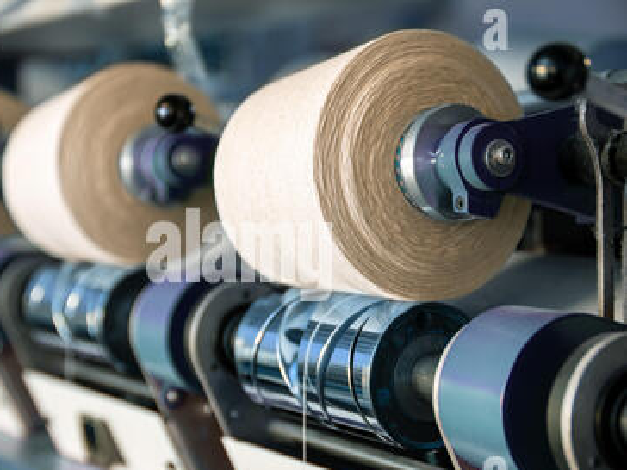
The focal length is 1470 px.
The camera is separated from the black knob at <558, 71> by 92 cm.
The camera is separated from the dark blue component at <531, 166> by 105 cm.
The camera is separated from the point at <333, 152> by 106 cm.
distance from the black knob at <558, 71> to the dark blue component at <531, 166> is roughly 14 cm
